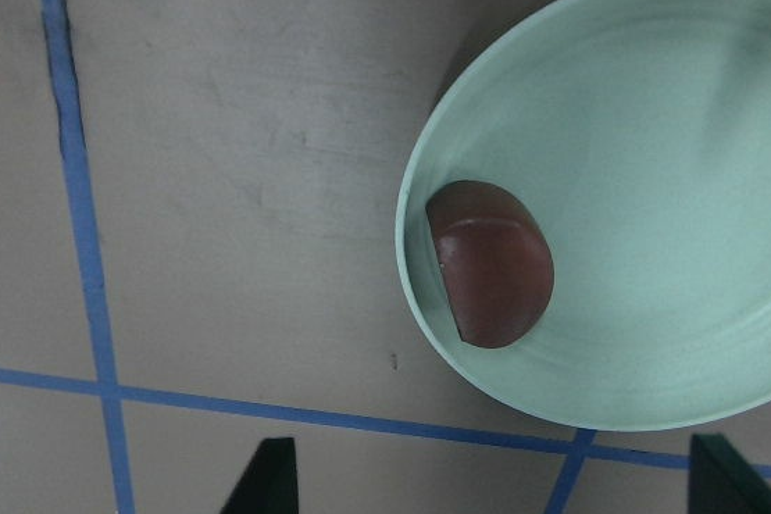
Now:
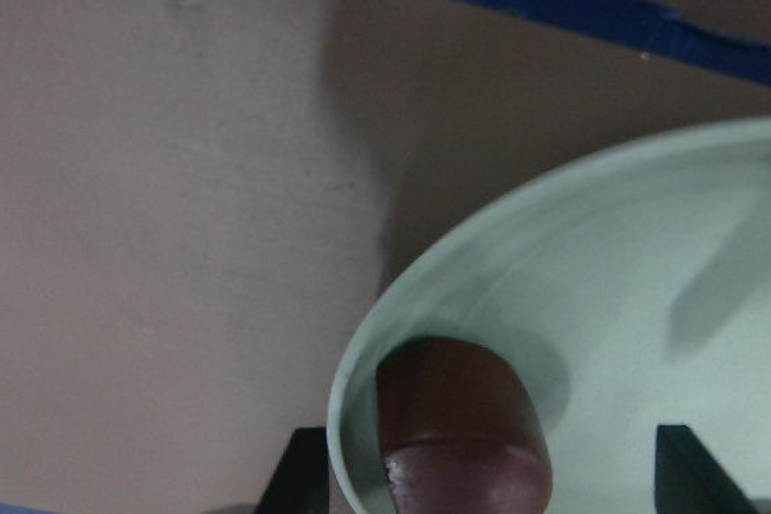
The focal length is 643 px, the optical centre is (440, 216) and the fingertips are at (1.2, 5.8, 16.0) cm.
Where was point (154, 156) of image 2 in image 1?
[273, 65]
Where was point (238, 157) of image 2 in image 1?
[326, 59]
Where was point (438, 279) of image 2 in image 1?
[460, 129]
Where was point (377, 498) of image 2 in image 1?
[437, 315]
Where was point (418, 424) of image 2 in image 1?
[457, 218]
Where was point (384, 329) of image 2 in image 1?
[428, 165]
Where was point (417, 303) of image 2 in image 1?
[448, 151]
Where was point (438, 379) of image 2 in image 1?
[467, 197]
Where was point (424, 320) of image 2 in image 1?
[455, 169]
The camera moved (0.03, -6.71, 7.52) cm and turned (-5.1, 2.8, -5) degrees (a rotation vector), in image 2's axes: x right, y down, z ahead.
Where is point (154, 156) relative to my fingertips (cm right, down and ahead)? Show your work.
Match in image 1: (273, 65)
Lens distortion: small
Without the rotation = (273, 65) rotated by (5.1, -2.8, 5) degrees = (251, -15)
Shift in y = -15 - 156 = -171 px
Pixels from centre = -15 - 216 = -231 px
Depth = (focal length × move down - pixels from centre × move ahead) / shift = (643 × (-6.71) - (-231) × 7.52) / (-171) = (-4314.53 - (-1737.12)) / (-171) = -2577.41 / (-171) = 15.1 cm
Right of the camera = (x - centre x) × depth / focal length = (154 - 440) × 15.1 / 643 = -6.7 cm
Down from the camera = (y - centre y) × depth / focal length = (156 - 216) × 15.1 / 643 = -1.4 cm
From the fingertips = (right, down, depth) - fingertips = (-6.7, -1.4, 15.1) - (1.2, 5.8, 16.0) = (-7.9, -7.2, -0.9) cm
Would closing now pinch that exact spot? no
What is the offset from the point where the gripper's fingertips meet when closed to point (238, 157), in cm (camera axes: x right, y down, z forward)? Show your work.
Match in image 1: (326, 59)
Lens distortion: small
Without the rotation = (326, 59) rotated by (5.1, -2.8, 5) degrees = (307, -16)
Shift in y = -16 - 157 = -173 px
Pixels from centre = -16 - 216 = -232 px
Depth = (focal length × move down - pixels from centre × move ahead) / shift = (643 × (-6.71) - (-232) × 7.52) / (-173) = (-4314.53 - (-1744.64)) / (-173) = -2569.89 / (-173) = 14.9 cm
Right of the camera = (x - centre x) × depth / focal length = (238 - 440) × 14.9 / 643 = -4.7 cm
Down from the camera = (y - centre y) × depth / focal length = (157 - 216) × 14.9 / 643 = -1.4 cm
From the fingertips = (right, down, depth) - fingertips = (-4.7, -1.4, 14.9) - (1.2, 5.8, 16.0) = (-5.9, -7.2, -1.1) cm
Would closing now pinch that exact spot? no
